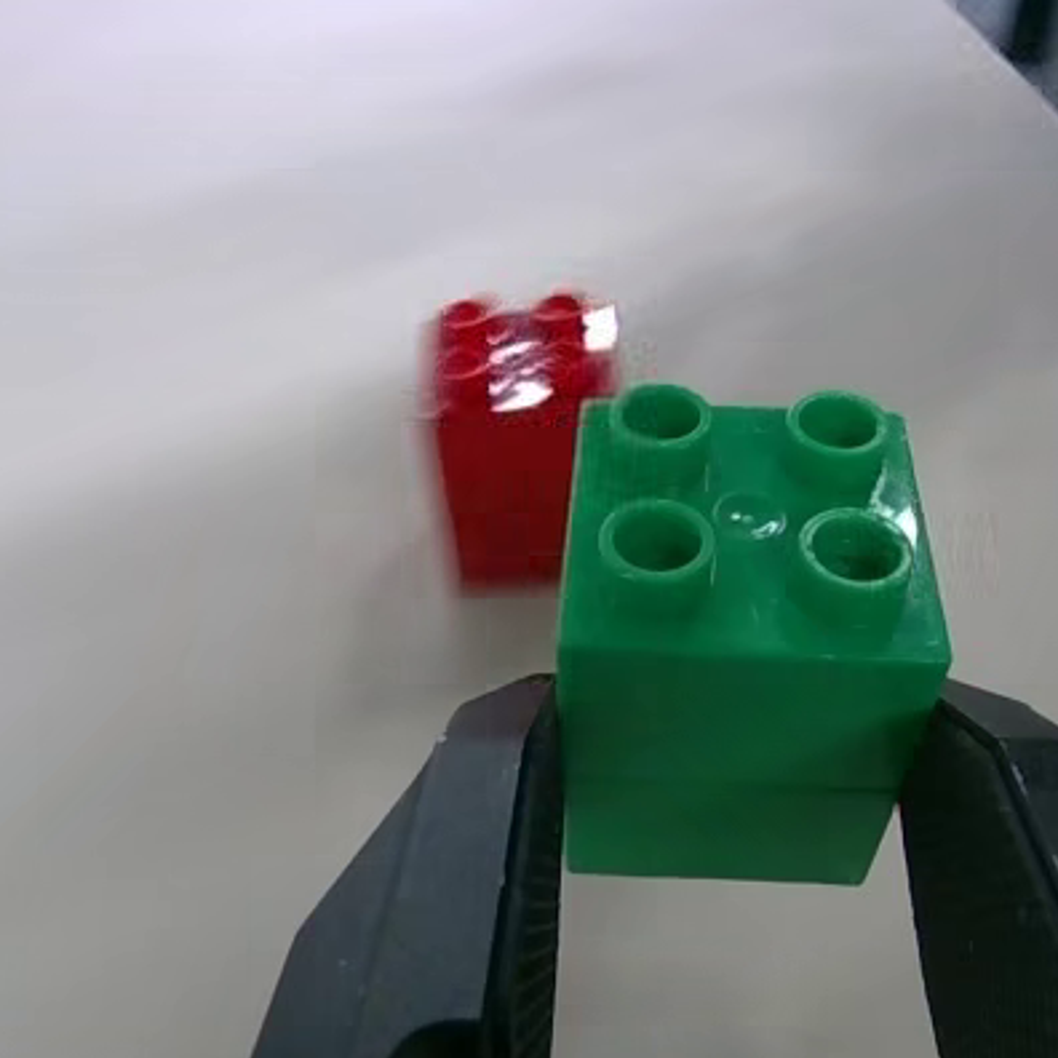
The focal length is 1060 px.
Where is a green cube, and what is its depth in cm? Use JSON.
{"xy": [749, 629], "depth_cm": 8.8}
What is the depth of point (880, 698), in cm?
8.9
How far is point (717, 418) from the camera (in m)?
0.106
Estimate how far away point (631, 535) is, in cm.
9.2
